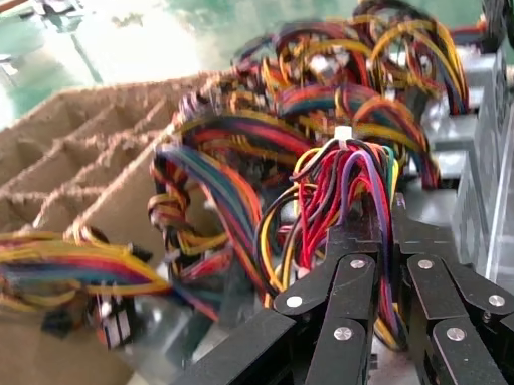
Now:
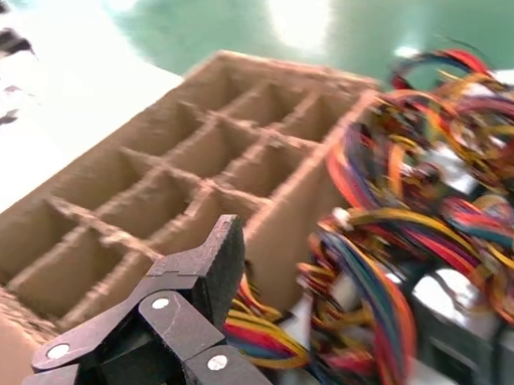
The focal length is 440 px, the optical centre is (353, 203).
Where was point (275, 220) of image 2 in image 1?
[124, 193]
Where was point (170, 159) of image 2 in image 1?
[8, 187]
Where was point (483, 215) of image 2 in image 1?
[303, 92]
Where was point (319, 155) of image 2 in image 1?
[164, 132]
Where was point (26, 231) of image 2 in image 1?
out of view
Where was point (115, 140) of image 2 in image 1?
out of view
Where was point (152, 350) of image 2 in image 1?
on the gripper
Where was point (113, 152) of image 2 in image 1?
out of view
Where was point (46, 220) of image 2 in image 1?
out of view
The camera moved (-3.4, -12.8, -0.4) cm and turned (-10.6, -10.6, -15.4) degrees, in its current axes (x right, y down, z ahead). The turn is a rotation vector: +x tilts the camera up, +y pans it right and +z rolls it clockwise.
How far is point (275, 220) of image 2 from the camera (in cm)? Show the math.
Match in image 1: (124, 193)
Lens distortion: small
With the camera's turn undone = (124, 193) rotated by (10.6, 10.6, 15.4) degrees = (234, 67)
Shift in y = 67 - 220 = -153 px
Pixels from centre = 67 - 203 = -136 px
Depth = (focal length * move down - pixels from centre * move ahead) / shift = (440 * (-12.8) - (-136) * (-0.4)) / (-153) = (-5632 - 54.4) / (-153) = -5686.4 / (-153) = 37.2 cm
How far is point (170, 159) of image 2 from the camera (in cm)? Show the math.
Match in image 1: (8, 187)
Lens distortion: small
With the camera's turn undone = (8, 187) rotated by (10.6, 10.6, 15.4) degrees = (138, 36)
Shift in y = 36 - 159 = -123 px
Pixels from centre = 36 - 203 = -167 px
Depth = (focal length * move down - pixels from centre * move ahead) / shift = (440 * (-12.8) - (-167) * (-0.4)) / (-123) = (-5632 - 66.8) / (-123) = -5698.8 / (-123) = 46.3 cm
